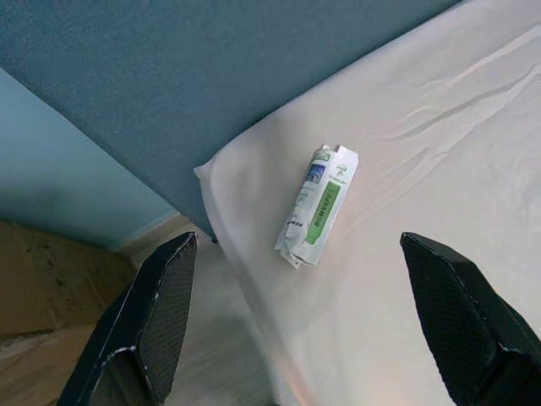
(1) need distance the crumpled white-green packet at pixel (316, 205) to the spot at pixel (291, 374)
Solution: Just about 0.161m.
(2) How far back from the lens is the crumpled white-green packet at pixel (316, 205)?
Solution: Estimated at 0.351m.
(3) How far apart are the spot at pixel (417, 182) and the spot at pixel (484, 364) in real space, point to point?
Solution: approx 0.316m
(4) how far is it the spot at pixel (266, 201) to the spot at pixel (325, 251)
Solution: Roughly 0.086m.
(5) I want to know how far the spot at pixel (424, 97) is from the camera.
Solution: Maybe 0.407m.
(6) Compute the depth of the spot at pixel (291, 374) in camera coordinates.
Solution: 0.310m.
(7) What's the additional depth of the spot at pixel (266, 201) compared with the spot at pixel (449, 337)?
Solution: It's 0.297m farther away.
